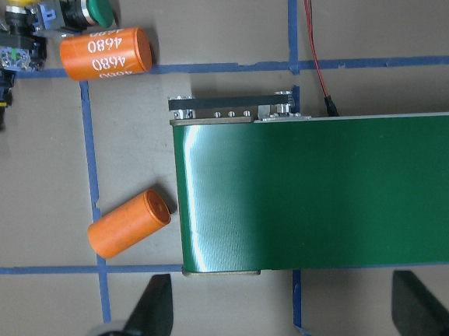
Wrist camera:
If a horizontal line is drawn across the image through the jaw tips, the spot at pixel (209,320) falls below it.
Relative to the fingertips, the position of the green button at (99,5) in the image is higher.
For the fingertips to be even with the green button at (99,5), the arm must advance 224mm.
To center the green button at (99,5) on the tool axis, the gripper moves 167mm to the left and 180mm up.
